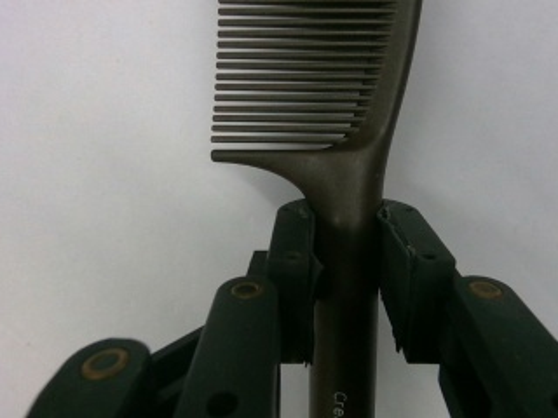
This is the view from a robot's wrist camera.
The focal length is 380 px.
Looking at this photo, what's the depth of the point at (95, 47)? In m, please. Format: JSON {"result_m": 0.125}
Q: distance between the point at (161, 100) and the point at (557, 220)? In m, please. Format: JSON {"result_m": 0.138}
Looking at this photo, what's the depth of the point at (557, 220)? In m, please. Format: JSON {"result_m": 0.120}
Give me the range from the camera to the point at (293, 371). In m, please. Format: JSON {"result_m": 0.121}
